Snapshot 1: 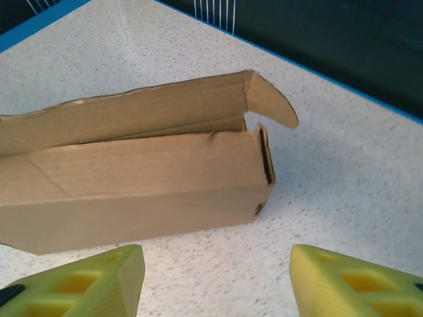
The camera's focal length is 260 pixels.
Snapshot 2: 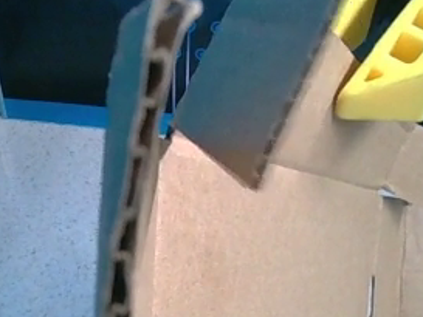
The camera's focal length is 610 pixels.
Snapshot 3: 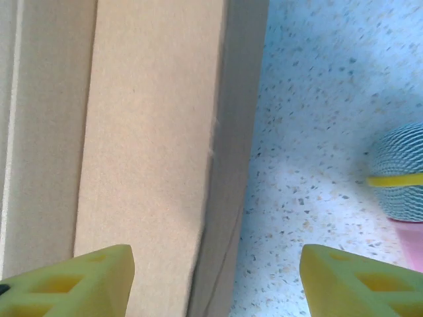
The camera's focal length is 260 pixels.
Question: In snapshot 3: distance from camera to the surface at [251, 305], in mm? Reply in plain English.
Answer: The surface at [251, 305] appears at a camera distance of 180mm.

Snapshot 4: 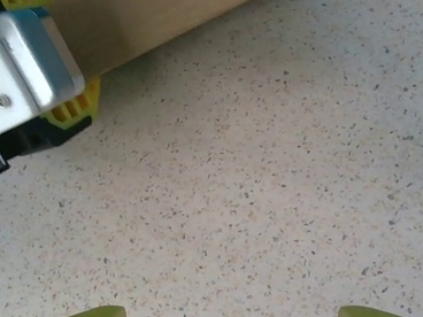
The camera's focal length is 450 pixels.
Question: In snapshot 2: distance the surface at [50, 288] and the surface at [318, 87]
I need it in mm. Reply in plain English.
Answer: From the surface at [50, 288] to the surface at [318, 87] it is 466mm.

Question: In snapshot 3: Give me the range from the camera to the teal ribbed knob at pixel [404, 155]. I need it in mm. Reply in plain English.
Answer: Measured from the camera, the teal ribbed knob at pixel [404, 155] is 127mm away.

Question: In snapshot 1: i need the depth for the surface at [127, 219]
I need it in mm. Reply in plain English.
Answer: From the lens, the surface at [127, 219] is about 249mm away.

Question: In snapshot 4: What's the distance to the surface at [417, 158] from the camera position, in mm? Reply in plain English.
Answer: Measured from the camera, the surface at [417, 158] is 299mm away.

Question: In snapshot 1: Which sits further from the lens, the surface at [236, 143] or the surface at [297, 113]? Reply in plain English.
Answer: Measured from the camera, the farther of the surface at [297, 113] and the surface at [236, 143] is the surface at [297, 113].

